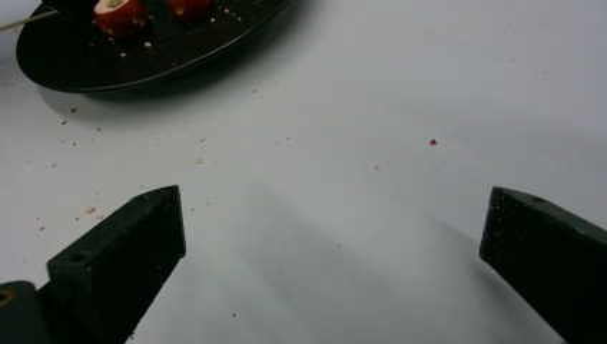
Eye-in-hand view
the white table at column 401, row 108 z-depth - 14.6 centimeters.
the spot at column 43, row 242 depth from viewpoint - 14.0 centimeters.
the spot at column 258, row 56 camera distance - 18.8 centimeters.
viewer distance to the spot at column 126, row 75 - 16.9 centimeters.
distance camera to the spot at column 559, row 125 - 12.5 centimeters.
